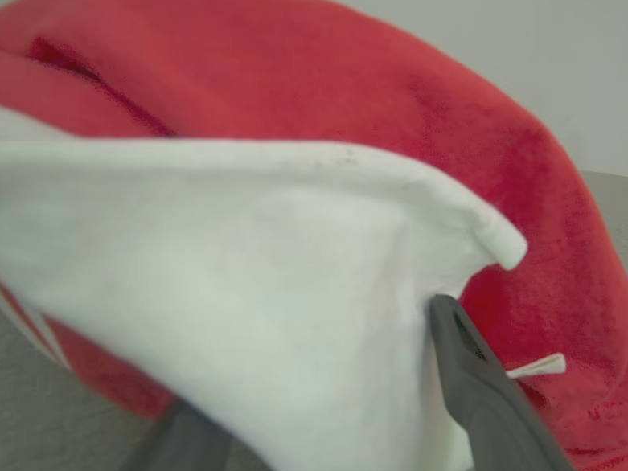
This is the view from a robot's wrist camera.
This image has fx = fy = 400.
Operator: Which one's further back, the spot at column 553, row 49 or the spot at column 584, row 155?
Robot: The spot at column 584, row 155
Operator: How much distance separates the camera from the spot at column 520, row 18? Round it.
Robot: 53 cm
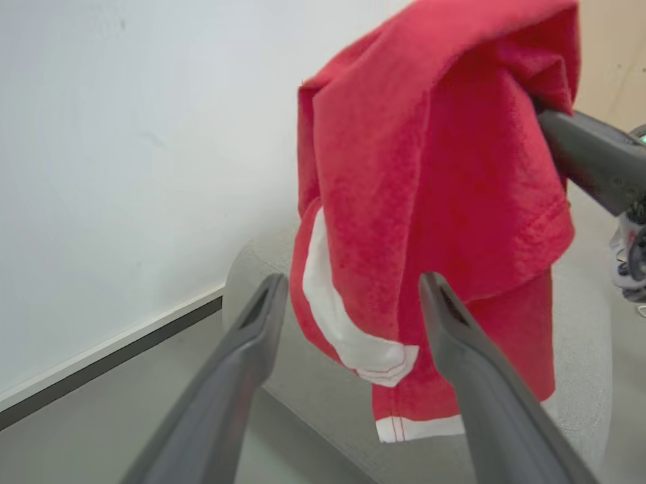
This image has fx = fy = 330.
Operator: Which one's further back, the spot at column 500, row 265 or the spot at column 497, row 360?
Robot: The spot at column 500, row 265
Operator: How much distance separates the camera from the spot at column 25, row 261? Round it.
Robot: 50 cm
